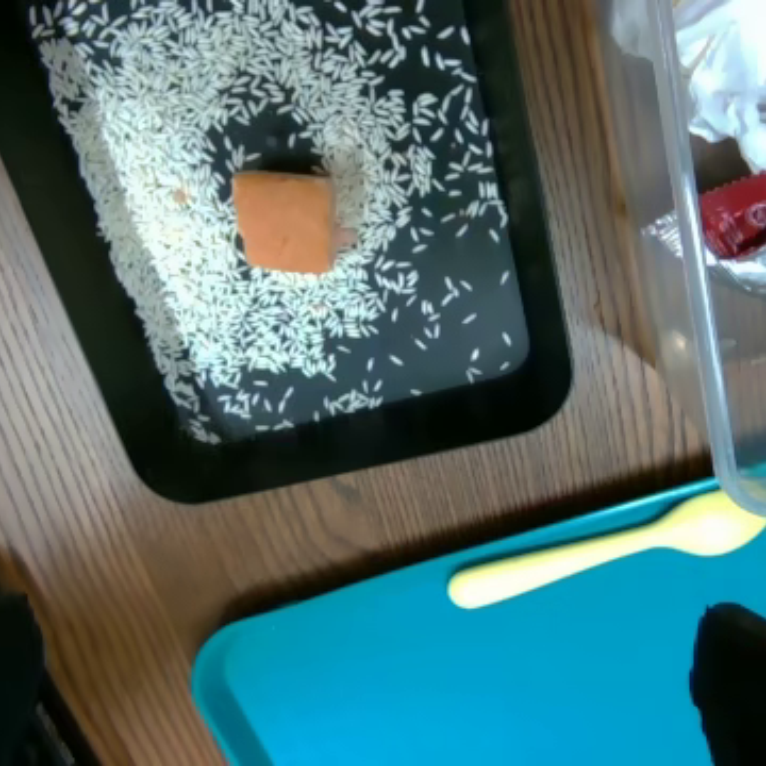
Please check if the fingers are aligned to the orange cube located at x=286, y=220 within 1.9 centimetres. Nope.
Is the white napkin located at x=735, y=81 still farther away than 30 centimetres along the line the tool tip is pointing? Nope.
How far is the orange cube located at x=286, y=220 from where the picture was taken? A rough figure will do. Roughly 27 centimetres.
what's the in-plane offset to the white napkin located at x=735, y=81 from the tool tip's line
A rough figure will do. Right by 12 centimetres, up by 6 centimetres.
